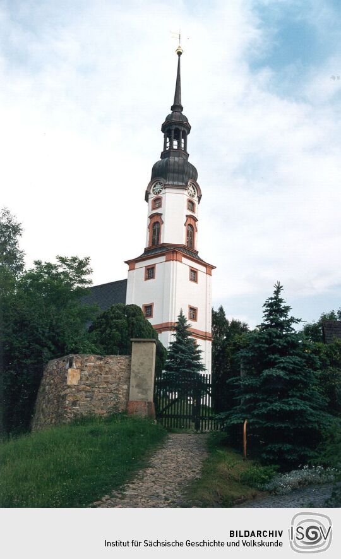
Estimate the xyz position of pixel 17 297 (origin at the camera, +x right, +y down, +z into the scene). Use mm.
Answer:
(-5232, 604, 18828)

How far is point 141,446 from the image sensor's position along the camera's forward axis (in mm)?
11578

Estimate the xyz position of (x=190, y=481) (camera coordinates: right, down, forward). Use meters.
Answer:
(0.35, 3.51, 9.57)

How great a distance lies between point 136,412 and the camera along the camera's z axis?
1431 centimetres

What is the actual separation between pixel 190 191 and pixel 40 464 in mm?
36464

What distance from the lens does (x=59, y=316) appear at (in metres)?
17.2

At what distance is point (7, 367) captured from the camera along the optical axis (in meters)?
15.8

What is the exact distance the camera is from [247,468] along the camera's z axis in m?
10.4

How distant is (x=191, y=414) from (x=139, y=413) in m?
1.91

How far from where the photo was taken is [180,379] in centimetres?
1598

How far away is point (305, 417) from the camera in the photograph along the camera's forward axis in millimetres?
11234

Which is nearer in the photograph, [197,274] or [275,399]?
[275,399]

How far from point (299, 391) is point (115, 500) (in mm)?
5179

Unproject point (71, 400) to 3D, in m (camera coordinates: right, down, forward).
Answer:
(-2.53, 3.09, 14.02)

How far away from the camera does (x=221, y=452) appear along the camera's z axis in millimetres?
11148

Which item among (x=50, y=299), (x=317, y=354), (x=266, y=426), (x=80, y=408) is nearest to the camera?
(x=266, y=426)

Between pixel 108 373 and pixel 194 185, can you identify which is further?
pixel 194 185

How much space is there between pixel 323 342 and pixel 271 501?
14.1 metres

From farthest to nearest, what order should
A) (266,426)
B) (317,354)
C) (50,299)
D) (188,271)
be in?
(188,271)
(50,299)
(317,354)
(266,426)

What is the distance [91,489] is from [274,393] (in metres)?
4.90

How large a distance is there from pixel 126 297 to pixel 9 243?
1440cm

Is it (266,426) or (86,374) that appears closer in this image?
(266,426)

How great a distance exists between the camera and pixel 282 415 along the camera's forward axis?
37.6ft
